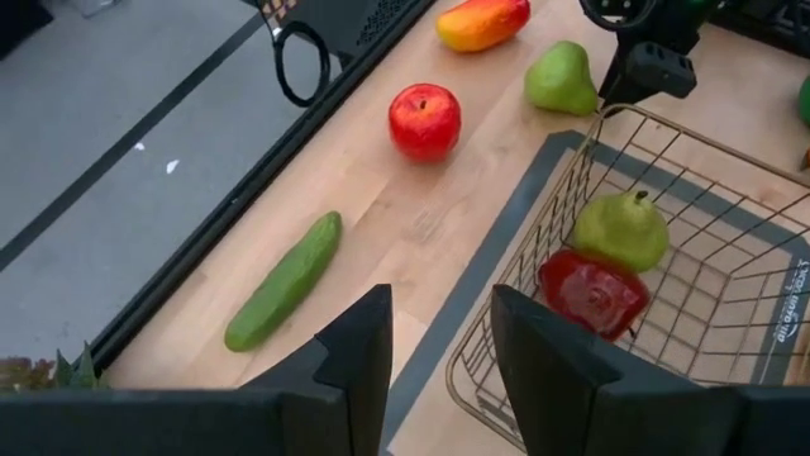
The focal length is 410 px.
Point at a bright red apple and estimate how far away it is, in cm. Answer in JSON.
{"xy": [424, 123], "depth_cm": 40.9}
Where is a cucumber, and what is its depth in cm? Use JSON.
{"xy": [285, 281], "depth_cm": 39.2}
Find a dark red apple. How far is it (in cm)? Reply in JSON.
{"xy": [592, 291], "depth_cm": 33.8}
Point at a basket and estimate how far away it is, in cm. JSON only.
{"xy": [687, 294], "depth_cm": 40.0}
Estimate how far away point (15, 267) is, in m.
1.37
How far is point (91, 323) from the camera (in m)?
1.28
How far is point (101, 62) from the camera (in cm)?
171.1
